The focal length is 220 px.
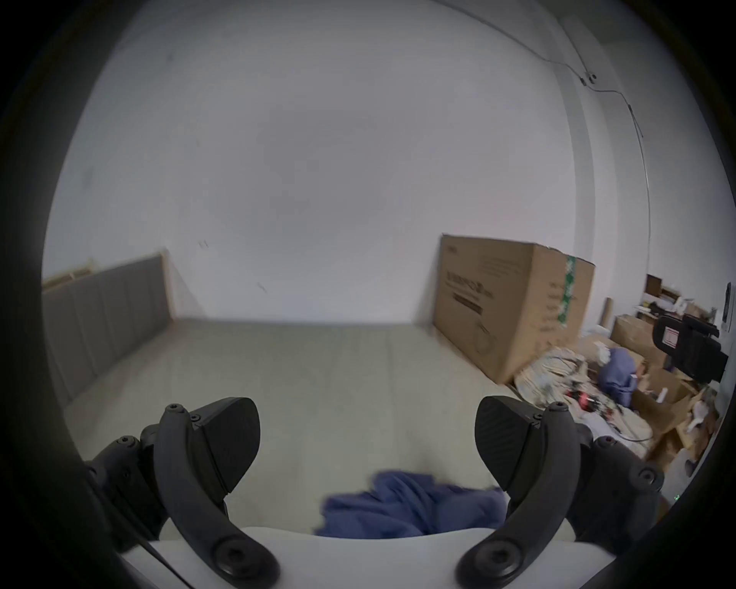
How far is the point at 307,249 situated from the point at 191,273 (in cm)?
66.6

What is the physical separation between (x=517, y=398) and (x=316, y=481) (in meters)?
0.650

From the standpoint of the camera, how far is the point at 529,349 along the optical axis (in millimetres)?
624

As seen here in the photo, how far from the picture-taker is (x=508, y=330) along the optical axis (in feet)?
2.084

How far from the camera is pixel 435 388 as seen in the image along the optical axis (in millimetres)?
637

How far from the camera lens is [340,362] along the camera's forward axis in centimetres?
75.5

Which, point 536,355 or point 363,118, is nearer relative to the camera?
point 536,355

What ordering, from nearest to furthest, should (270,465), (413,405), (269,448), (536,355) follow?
(270,465) → (269,448) → (413,405) → (536,355)

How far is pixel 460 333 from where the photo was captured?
0.925 meters

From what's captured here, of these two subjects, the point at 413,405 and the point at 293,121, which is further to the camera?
the point at 293,121

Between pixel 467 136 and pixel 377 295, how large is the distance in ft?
3.523

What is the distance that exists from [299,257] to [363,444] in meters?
0.849

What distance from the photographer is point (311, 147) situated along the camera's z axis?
86.4 centimetres

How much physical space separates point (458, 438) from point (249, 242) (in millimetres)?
1132

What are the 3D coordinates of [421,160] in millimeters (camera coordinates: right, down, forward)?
(275, -703, 968)

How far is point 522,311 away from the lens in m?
0.582

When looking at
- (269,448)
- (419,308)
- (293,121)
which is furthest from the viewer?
(419,308)

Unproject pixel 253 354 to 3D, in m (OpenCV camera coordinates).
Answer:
(-0.439, 0.224, 0.733)

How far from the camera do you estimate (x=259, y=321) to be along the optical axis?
1029 mm

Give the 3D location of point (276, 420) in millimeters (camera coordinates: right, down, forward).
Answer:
(-231, 313, 454)

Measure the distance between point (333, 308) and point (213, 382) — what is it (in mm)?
681

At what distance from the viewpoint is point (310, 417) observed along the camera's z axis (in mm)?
486

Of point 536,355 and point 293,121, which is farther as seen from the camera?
point 293,121
